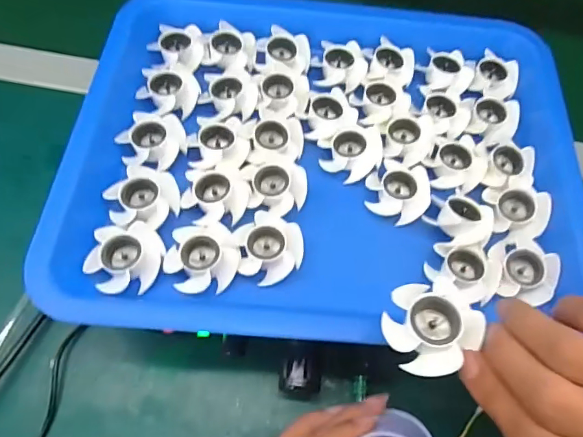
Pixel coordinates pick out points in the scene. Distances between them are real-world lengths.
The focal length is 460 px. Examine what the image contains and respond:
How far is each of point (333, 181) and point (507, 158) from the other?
126 mm

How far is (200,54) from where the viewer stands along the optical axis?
0.36 meters

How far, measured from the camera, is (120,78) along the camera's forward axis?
0.34 m

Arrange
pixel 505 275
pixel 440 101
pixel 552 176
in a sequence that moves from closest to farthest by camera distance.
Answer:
pixel 505 275, pixel 552 176, pixel 440 101

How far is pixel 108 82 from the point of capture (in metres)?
0.33

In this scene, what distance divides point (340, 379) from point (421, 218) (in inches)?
5.07

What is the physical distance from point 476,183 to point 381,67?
0.12 m

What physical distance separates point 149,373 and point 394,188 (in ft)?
0.70

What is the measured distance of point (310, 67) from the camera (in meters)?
0.37

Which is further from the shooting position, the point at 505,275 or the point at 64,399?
the point at 64,399

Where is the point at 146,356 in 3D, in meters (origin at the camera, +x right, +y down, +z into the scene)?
(-0.101, 0.097, 0.333)

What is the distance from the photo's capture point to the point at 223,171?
0.31m

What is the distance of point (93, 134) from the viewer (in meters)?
0.31

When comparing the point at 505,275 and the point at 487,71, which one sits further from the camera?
the point at 487,71

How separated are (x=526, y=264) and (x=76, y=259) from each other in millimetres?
275

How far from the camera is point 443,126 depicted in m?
0.33

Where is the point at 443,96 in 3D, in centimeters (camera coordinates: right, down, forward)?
(11.5, -9.2, 33.9)

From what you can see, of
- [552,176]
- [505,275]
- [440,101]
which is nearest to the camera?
[505,275]

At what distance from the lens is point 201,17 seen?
0.37 metres

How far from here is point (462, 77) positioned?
1.153 feet

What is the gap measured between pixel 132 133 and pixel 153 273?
3.83 inches

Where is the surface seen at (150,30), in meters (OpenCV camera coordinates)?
(-0.106, -0.143, 0.357)

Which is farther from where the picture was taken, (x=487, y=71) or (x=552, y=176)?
(x=487, y=71)
